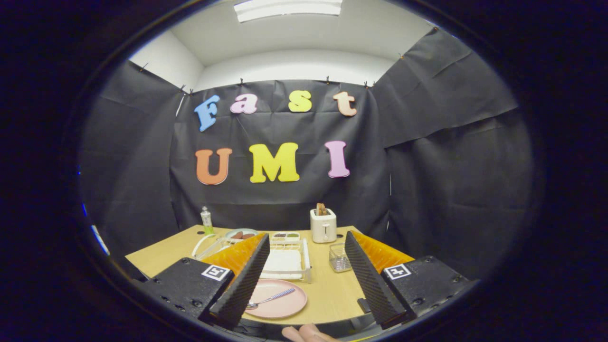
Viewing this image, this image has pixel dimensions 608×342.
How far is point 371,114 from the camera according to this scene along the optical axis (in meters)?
1.173

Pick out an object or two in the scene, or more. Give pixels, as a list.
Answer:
- bench (327, 294)
- plate (285, 306)

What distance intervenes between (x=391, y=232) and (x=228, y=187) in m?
1.312

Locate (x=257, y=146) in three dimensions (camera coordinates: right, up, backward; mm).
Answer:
(-365, 238, -1036)

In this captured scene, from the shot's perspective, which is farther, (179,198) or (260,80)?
(260,80)

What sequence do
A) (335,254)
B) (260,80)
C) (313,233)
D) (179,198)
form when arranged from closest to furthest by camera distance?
(335,254)
(313,233)
(179,198)
(260,80)

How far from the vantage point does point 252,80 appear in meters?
1.067

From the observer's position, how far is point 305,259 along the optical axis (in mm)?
401

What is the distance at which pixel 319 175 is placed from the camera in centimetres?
107.7

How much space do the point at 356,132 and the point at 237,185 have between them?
994 mm

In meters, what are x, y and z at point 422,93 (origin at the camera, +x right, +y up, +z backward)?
(0.729, 0.599, -0.616)

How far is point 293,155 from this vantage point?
1.074 m

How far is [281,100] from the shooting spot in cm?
107.8

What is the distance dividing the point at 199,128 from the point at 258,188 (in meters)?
0.771

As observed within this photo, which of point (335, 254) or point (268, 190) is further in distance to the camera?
point (268, 190)

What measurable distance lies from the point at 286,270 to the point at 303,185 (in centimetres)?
74.1

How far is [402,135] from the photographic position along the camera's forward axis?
91.7 cm

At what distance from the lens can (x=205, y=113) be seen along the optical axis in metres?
0.968
